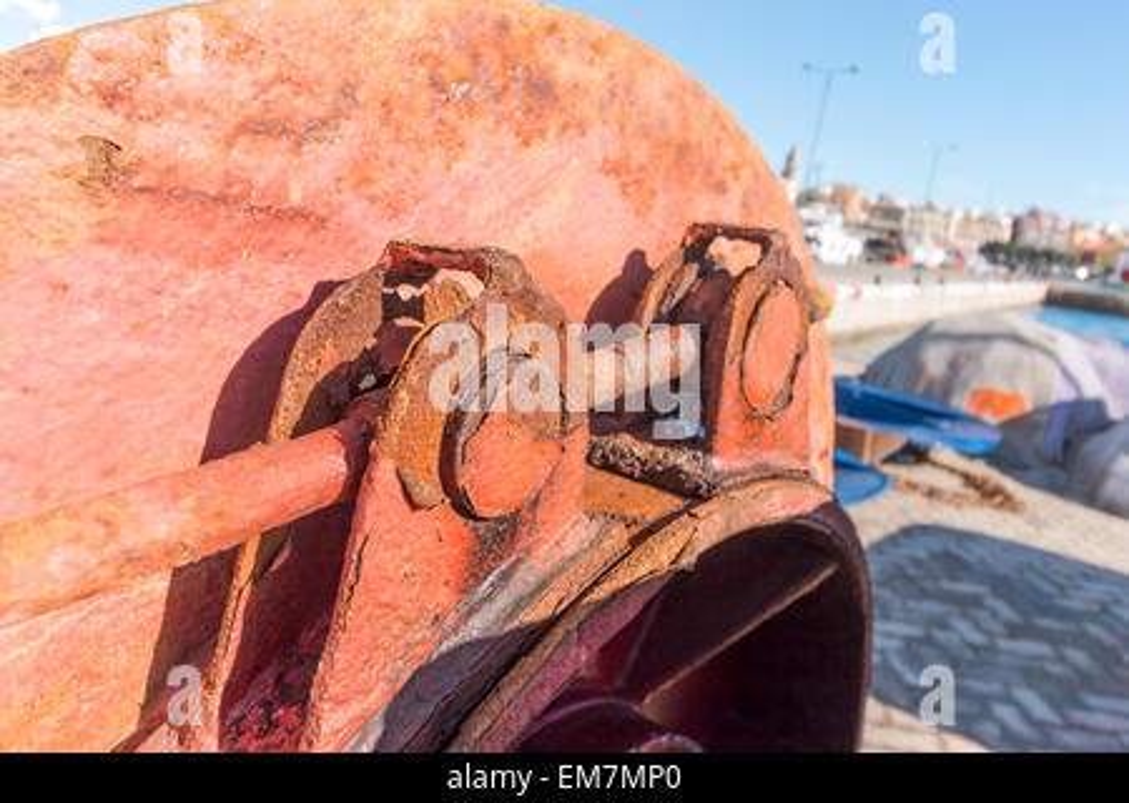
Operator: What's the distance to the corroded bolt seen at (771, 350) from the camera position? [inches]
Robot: 16.5
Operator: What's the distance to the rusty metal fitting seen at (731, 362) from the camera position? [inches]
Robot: 15.7
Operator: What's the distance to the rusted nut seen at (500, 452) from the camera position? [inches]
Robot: 11.8
